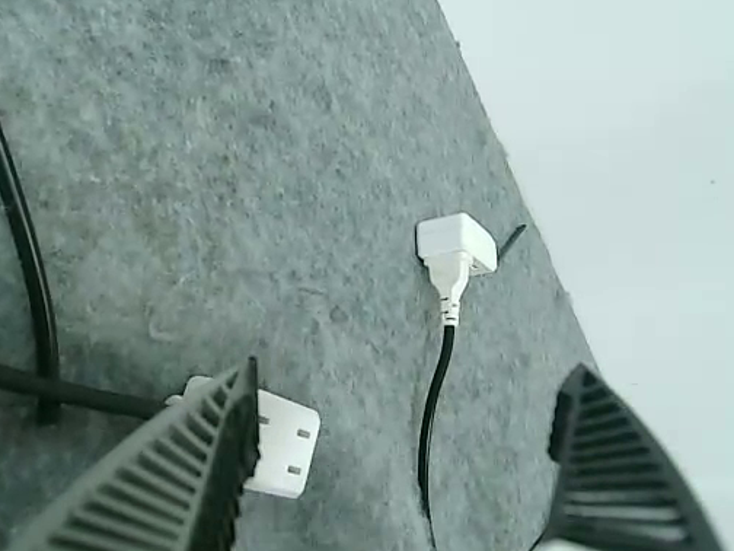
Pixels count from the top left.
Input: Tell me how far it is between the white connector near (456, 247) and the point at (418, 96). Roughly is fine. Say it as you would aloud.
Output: ten centimetres
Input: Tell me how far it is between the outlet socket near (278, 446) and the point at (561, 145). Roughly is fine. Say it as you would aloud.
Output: thirty-six centimetres
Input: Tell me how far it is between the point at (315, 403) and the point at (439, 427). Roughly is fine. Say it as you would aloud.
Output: eleven centimetres
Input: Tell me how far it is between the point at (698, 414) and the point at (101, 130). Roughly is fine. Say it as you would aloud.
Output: sixty-three centimetres
